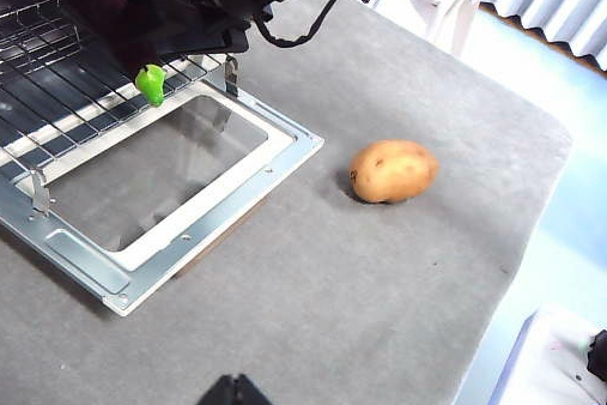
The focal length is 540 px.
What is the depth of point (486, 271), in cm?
55.2
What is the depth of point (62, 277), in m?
0.430
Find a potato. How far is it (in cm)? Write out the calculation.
Pixel: (395, 169)
Opposite edges: (350, 171), (437, 171)
Size in the image = 437 − 350 = 87 px
Physical size ≈ 8.9 cm
Depth = focal length × physical size / size in the image = 540 × 8.9 / 87 = 55.2 cm
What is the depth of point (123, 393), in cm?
38.5
